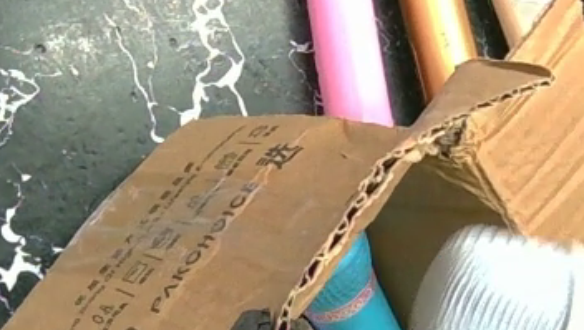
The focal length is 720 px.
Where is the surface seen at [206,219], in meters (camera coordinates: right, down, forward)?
(-0.023, 0.015, 0.196)

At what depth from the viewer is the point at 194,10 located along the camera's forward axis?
0.37m

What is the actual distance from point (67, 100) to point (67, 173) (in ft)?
0.12

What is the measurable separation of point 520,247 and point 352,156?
2.07 inches

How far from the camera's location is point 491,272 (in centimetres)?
18.3

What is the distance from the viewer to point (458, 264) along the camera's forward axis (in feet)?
0.62

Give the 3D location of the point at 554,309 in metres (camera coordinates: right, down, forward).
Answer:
(0.065, 0.036, 0.175)

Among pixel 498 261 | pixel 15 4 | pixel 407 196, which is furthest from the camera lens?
pixel 15 4

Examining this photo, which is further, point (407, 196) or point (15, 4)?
point (15, 4)

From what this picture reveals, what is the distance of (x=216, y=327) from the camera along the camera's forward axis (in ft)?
0.51

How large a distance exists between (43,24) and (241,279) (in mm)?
235

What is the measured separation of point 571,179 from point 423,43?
0.16 m

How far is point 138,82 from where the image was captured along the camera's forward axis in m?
0.36

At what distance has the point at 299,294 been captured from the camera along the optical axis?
0.14m

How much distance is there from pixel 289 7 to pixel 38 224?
17.0cm

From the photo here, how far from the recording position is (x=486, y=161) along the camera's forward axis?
228mm

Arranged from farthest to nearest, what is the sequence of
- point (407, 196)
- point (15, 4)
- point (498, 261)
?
point (15, 4) → point (407, 196) → point (498, 261)

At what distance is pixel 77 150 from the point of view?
13.97 inches

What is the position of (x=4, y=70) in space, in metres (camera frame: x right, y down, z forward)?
(-0.136, -0.044, 0.344)

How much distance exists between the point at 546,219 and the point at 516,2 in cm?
19.5

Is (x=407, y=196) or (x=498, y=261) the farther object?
(x=407, y=196)

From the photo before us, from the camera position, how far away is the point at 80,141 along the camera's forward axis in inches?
13.98
